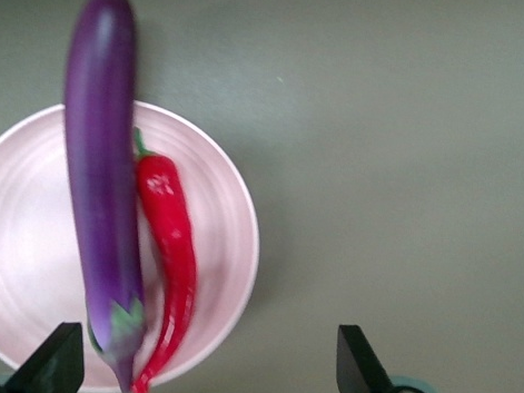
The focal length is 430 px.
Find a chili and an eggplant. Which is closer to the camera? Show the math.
Chili: at (170, 254), depth ≈ 29.1 cm
Eggplant: at (104, 187), depth ≈ 25.9 cm
Depths: 25.9 < 29.1
Closer to the camera: eggplant
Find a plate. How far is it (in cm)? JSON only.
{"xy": [3, 244], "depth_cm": 28.6}
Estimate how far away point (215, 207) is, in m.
0.31
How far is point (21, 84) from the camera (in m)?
0.29
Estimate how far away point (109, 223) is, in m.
0.26
